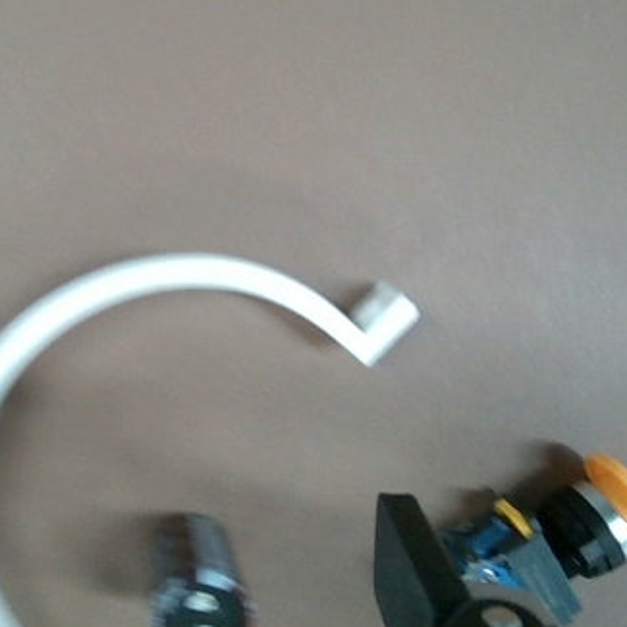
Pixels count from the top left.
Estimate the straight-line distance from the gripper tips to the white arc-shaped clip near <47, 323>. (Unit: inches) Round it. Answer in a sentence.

The gap from the gripper tips to the white arc-shaped clip near <47, 323> is around 3in.

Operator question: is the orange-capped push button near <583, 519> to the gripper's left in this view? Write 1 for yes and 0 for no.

0

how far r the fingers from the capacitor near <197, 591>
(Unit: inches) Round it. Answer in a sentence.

Measured at the fingertips, my distance to the capacitor near <197, 591> is 2in.

